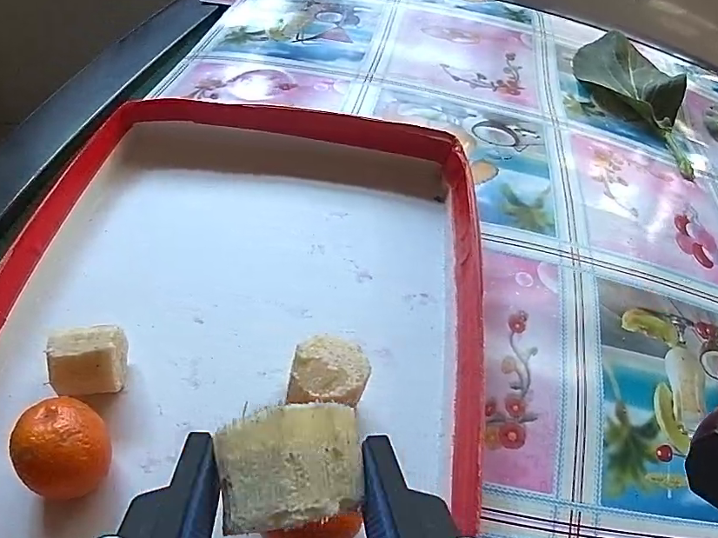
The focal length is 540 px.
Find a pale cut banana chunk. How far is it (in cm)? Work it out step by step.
Pixel: (287, 461)
Edge pixels: (220, 474), (360, 459)
Span in pixels = sqrt((360 - 220)^2 + (474 - 459)^2) = 141 px
Physical span ≈ 2.9 cm
Depth = focal length * physical span / span in pixels = 540 * 2.9 / 141 = 11.1 cm
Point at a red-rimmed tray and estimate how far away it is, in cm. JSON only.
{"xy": [219, 230], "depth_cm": 26.7}
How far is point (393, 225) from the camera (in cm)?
27.0
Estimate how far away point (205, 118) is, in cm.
30.0
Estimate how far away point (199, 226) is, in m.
0.27
